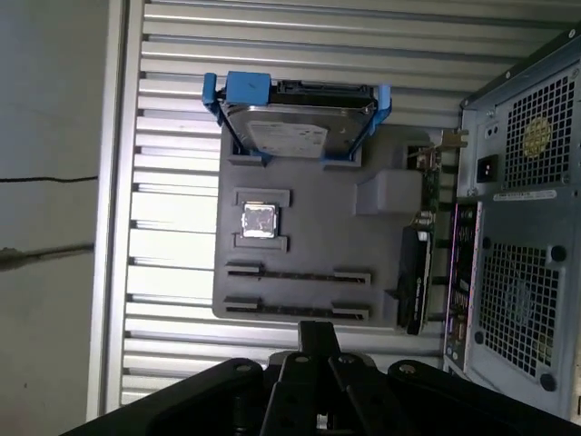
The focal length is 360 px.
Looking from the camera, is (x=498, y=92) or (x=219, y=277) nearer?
(x=498, y=92)

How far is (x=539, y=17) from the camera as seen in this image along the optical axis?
0.374m

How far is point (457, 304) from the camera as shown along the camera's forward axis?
0.348m

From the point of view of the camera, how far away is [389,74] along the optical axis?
0.376 m

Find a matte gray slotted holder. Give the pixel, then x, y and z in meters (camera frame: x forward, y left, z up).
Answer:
(309, 232), at (0.370, -0.018, -0.011)

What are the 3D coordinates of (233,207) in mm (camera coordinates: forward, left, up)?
(367, 59, 15)

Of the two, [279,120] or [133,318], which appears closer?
[279,120]

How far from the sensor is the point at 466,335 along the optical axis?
32.4 centimetres

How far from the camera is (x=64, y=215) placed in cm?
120.4

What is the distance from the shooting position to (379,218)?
0.370 metres

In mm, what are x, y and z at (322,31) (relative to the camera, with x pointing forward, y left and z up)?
(376, -33, 202)

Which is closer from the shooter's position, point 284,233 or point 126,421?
point 126,421

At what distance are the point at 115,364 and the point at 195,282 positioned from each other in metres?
0.124

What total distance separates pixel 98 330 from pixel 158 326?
6.3 centimetres

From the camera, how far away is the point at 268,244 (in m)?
0.363

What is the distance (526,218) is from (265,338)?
265mm

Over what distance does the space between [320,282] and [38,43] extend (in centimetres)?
138.5

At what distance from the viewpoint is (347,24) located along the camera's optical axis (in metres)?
0.376
